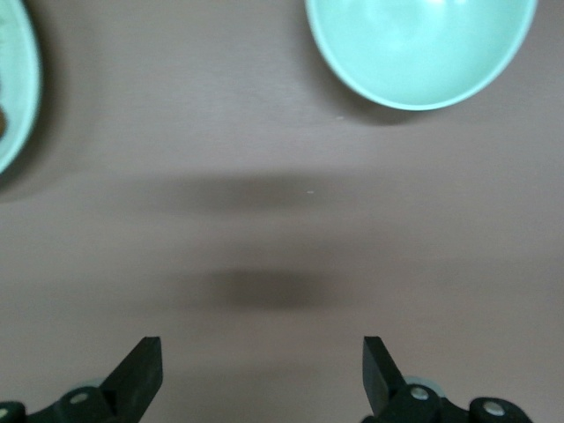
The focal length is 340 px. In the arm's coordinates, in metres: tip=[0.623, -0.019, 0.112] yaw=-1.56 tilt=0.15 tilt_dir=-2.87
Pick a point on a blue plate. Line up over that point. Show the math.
Blue plate: at (20, 65)
Where the gripper would land: (266, 257)
Error right in the picture ≈ -0.165 m
Error up in the picture ≈ 0.148 m
Picture right, in the arm's axes = (cos(yaw), sin(yaw)) = (cos(-1.56), sin(-1.56)) = (0.011, -1.000)
Picture up, in the arm's axes = (-sin(yaw), cos(yaw)) = (1.000, 0.011)
Move = error right × picture right + error up × picture up = -0.165 × (0.011, -1.000) + 0.148 × (1.000, 0.011) = (0.146, 0.167) m
Goal = tip + move = (0.623, -0.019) + (0.146, 0.167) = (0.769, 0.148) m
Distance to move = √(0.146² + 0.167²) = 0.222 m
Lined up already (within 0.02 m)? 0.222 ≥ 0.02, so no
